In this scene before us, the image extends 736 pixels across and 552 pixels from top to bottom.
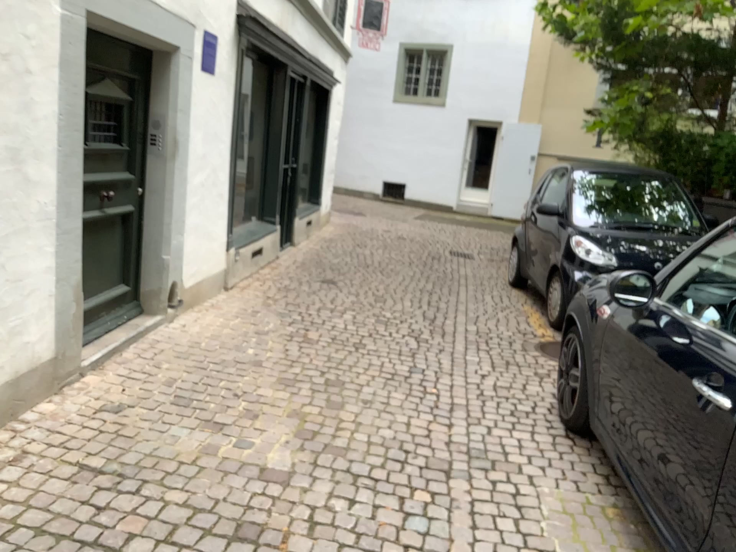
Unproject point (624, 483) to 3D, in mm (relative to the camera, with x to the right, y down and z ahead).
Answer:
(1223, 965, 2879)

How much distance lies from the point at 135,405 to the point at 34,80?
61.7 inches

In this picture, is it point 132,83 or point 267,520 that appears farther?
point 132,83

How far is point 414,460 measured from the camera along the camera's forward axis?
2.94 m

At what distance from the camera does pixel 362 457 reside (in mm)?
2895

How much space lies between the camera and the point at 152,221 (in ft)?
13.9

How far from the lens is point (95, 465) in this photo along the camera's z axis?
251 centimetres

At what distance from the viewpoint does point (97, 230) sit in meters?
3.71

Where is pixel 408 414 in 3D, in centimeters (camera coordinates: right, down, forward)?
(26, 77, 344)

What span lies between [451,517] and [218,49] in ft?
12.6

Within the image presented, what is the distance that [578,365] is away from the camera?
3.36m

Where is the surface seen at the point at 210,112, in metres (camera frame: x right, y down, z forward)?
(-1.20, -1.29, 4.84)

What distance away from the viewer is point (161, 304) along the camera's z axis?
4.46m

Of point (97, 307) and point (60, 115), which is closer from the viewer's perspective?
point (60, 115)

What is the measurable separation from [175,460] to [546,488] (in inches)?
65.0

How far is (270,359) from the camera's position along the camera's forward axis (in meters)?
3.97

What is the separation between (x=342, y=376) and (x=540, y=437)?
1.23 meters

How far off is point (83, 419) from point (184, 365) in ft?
2.79

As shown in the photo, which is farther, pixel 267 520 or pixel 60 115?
pixel 60 115

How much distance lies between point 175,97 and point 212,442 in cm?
252

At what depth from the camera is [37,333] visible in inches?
115

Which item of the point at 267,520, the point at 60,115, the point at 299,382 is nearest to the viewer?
the point at 267,520

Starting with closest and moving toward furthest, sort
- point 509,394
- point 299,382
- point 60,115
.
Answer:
point 60,115, point 299,382, point 509,394
